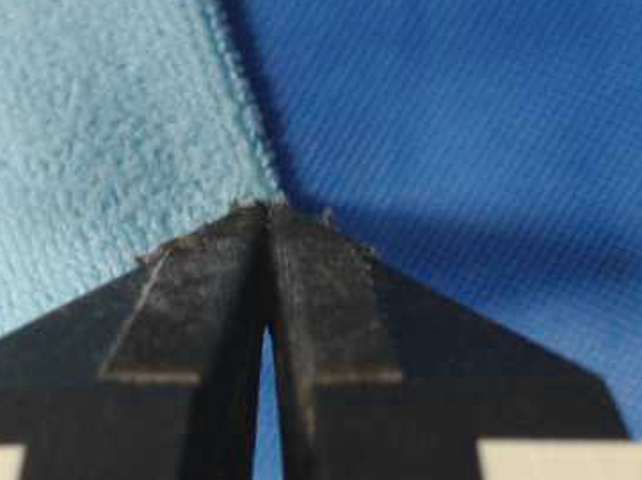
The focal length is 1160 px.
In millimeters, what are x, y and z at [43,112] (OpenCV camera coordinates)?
(-39, -18, 162)

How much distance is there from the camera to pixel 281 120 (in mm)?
164

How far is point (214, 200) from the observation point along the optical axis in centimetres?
16.5

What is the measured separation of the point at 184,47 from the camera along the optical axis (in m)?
0.164

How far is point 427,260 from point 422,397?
0.253 feet

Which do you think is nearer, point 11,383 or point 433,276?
point 11,383

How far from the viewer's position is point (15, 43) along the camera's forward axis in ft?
0.531

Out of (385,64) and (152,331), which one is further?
(385,64)

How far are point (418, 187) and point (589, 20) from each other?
32mm

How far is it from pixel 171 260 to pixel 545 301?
0.060 meters

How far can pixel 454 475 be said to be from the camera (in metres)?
0.077

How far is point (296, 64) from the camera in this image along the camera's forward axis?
0.158 m

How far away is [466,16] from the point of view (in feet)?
0.515

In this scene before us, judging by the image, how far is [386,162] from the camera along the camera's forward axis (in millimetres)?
158

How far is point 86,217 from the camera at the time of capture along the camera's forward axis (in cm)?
16.3

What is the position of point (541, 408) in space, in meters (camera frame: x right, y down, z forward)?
(0.016, 0.012, 0.084)

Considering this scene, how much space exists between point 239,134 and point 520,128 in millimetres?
40

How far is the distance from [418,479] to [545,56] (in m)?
0.095

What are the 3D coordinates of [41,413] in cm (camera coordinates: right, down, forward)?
(-1.9, 1.2, 8.0)

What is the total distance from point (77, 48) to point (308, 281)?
0.215ft

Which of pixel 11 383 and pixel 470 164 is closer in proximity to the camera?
pixel 11 383
